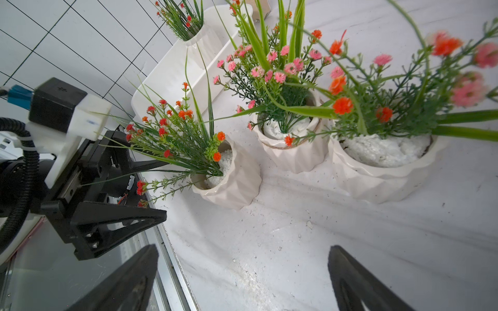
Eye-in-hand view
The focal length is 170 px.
Query: Say the depth of the small pot near <234, 193>.
Options: 12.6 cm | 23.2 cm
Result: 23.2 cm
Query: In the image seen by the wrist camera, must the arm shift upward or downward to aim at the potted gypsophila near <270, 63>?
Options: down | up
Result: up
Query: does the tool need to go right to center on the small pot near <234, 193>
Options: Yes | No
Result: No
Query: If the hand keeps moving straight where it points, how far until the fingertips are level with the potted gypsophila near <270, 63>?
Options: 11.7 cm | 8.3 cm
Result: 11.7 cm
Query: In image terms, is the potted gypsophila near <270, 63> left of the end effector?
Options: No | Yes
Result: No
